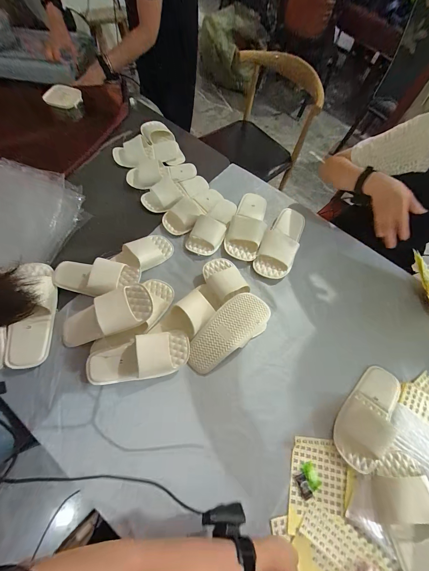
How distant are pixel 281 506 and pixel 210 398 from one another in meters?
0.24

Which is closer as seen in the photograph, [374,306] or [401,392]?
[401,392]

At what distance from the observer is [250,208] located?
74.2cm

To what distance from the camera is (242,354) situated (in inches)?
22.74

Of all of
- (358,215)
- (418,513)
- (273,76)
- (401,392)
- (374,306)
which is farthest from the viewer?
(273,76)

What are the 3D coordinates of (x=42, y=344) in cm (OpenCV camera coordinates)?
(-41.2, 14.3, 53.9)

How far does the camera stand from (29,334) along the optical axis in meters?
0.54

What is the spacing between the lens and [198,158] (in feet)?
3.42

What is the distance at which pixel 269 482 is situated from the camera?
0.47m

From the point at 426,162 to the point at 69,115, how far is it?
1122mm

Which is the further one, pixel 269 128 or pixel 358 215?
pixel 269 128

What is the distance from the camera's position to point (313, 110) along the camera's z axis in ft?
3.06

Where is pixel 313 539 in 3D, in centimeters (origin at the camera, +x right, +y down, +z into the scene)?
(19.1, 49.2, 43.5)

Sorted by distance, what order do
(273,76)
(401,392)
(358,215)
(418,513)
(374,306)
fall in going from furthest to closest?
1. (273,76)
2. (358,215)
3. (374,306)
4. (401,392)
5. (418,513)

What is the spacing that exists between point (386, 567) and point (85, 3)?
2337 mm

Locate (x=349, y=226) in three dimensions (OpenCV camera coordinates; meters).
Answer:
(0.518, -0.227, 0.865)

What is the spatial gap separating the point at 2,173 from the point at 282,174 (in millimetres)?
1281

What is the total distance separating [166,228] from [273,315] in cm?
40.6

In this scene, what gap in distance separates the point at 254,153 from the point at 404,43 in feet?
3.17

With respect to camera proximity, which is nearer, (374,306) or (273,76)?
(374,306)

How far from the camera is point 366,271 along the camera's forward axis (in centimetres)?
64.3

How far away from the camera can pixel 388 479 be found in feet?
1.53

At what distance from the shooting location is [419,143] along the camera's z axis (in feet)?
1.78
